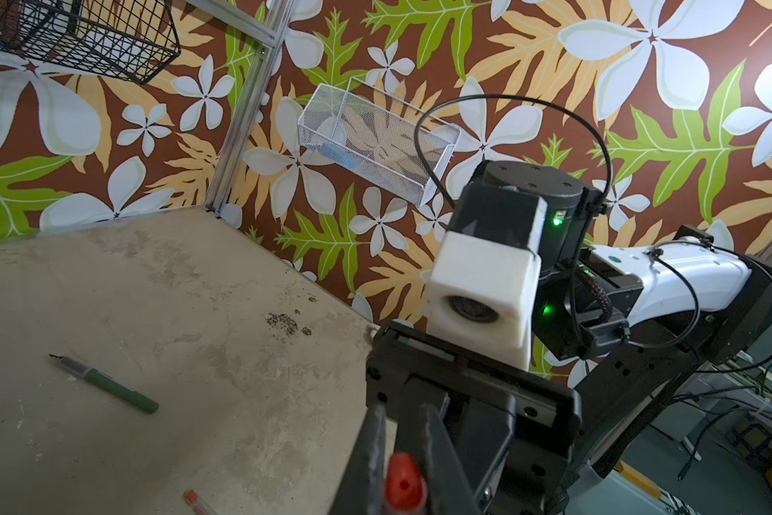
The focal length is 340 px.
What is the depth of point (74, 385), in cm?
35.4
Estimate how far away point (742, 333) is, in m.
0.344
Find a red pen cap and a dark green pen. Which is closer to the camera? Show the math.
Red pen cap: pixel (406, 479), depth ≈ 6.8 cm
Dark green pen: pixel (114, 391), depth ≈ 36.2 cm
Depths: 6.8 < 36.2
Closer: red pen cap
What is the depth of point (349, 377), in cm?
56.5
